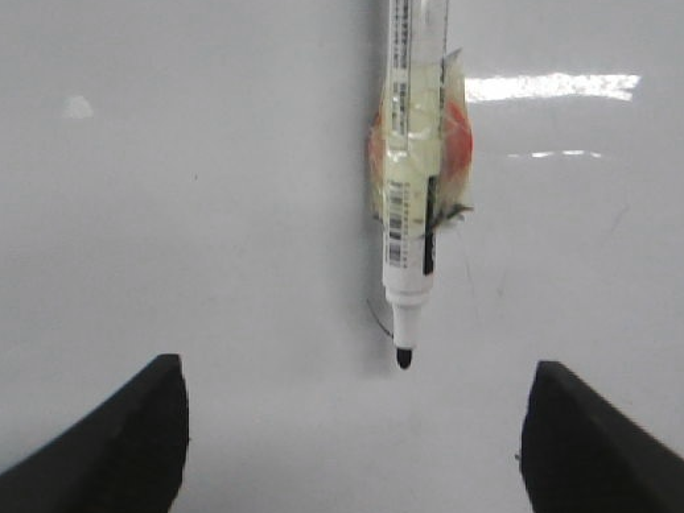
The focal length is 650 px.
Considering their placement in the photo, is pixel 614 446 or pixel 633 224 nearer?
pixel 614 446

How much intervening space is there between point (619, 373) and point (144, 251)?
0.156 meters

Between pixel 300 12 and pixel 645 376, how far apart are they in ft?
0.516

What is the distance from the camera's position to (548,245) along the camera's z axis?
201mm

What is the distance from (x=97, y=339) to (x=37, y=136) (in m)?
0.065

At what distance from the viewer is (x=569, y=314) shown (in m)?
0.207

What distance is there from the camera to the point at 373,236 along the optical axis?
201mm

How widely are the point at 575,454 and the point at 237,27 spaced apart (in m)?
0.146

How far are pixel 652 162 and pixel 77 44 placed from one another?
174mm

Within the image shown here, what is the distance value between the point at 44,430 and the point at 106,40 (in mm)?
125

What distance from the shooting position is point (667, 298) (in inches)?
8.09

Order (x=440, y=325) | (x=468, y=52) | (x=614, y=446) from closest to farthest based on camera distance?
(x=614, y=446) < (x=468, y=52) < (x=440, y=325)

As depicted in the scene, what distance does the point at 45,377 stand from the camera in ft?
0.701

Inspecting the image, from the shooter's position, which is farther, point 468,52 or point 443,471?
point 443,471

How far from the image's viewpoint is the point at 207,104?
7.55 inches

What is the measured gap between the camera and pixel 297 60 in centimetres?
18.8

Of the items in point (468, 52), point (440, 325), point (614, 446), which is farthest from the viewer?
point (440, 325)

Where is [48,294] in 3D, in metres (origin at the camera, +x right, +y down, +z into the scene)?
(-0.091, 0.012, 0.207)

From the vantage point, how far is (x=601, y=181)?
0.196m

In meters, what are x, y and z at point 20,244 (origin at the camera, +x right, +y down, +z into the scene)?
(-0.098, -0.004, 0.203)

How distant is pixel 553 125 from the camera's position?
19.2cm

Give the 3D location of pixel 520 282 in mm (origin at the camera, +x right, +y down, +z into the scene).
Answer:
(56, 8, 204)
